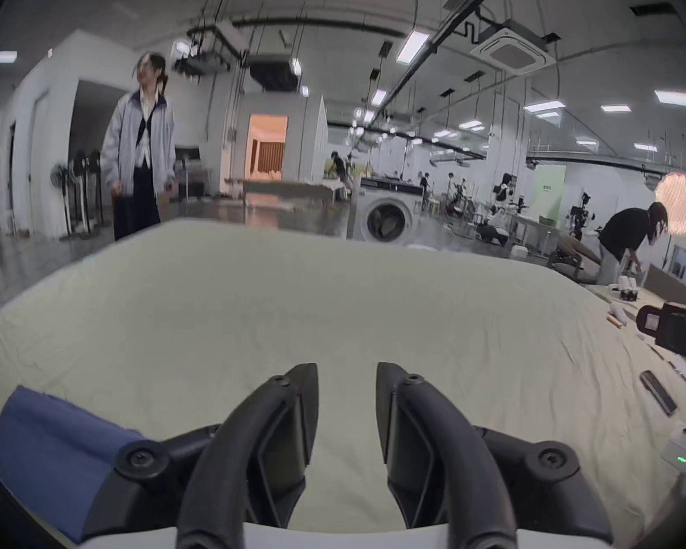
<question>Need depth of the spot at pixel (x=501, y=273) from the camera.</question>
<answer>823 millimetres</answer>
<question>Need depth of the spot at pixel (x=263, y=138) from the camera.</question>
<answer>6137 millimetres</answer>
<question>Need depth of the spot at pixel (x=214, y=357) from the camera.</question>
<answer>305 millimetres</answer>
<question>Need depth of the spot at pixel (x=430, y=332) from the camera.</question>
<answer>437 millimetres</answer>
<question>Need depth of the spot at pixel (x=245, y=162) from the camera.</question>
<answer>6114 millimetres</answer>
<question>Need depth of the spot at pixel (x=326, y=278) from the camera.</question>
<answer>607 millimetres</answer>
